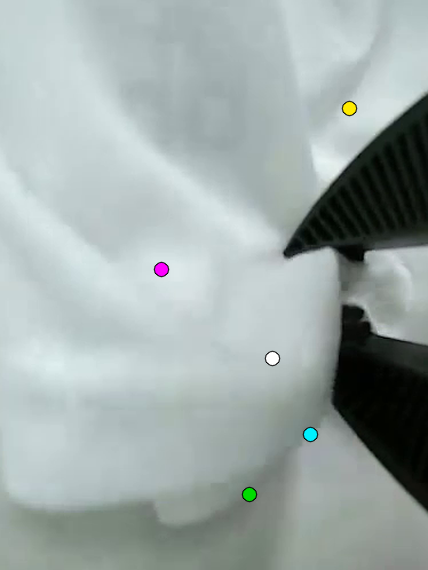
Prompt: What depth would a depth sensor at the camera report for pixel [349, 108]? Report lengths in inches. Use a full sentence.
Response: The z-distance from the camera to pixel [349, 108] is 5 inches.

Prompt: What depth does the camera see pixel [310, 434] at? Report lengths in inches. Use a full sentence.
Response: The distance between the lens and pixel [310, 434] is 5 inches.

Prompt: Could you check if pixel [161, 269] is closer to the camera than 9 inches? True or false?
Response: true

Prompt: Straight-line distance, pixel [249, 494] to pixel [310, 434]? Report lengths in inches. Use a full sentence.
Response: In the real scene, pixel [249, 494] and pixel [310, 434] are separated by 1 inch, point to point.

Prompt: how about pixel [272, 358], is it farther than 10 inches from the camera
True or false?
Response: false

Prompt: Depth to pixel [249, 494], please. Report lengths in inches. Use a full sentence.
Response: From where the picture was taken, pixel [249, 494] is about 5 inches away.

